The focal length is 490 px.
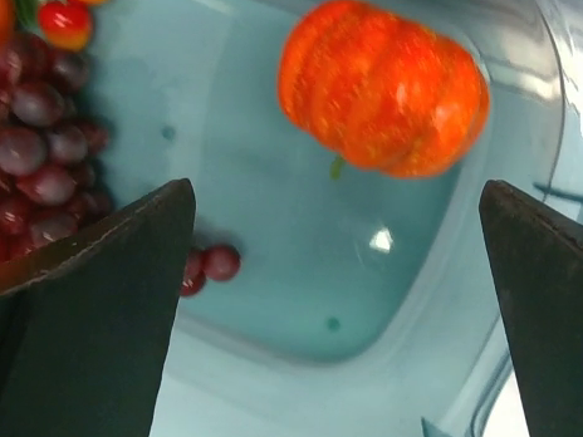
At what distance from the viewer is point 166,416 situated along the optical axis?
28.5cm

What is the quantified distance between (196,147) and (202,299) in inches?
3.22

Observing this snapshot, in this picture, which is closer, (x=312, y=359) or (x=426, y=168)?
(x=426, y=168)

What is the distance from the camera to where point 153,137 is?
0.272 metres

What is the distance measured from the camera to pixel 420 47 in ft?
0.529

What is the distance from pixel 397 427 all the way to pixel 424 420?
0.077 metres

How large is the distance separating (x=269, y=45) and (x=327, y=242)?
0.344 feet

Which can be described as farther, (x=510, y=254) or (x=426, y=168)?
(x=426, y=168)

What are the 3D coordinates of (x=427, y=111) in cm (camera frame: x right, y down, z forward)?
(4.6, -3.7, 16.3)

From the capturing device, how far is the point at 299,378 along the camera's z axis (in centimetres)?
26.3

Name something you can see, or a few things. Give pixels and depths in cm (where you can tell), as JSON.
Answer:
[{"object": "tray", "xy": [555, 57]}, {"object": "ribbed orange fruit", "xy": [382, 84], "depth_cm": 16.2}]

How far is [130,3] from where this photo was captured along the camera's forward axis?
0.265 meters

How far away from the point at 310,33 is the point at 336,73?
0.020m

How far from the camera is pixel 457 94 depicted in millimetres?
163

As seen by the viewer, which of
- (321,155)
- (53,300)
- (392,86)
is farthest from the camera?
(321,155)

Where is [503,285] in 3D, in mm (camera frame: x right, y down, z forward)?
(55, 18, 124)

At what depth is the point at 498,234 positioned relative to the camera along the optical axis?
0.127 m

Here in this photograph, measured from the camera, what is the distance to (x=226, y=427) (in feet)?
0.905
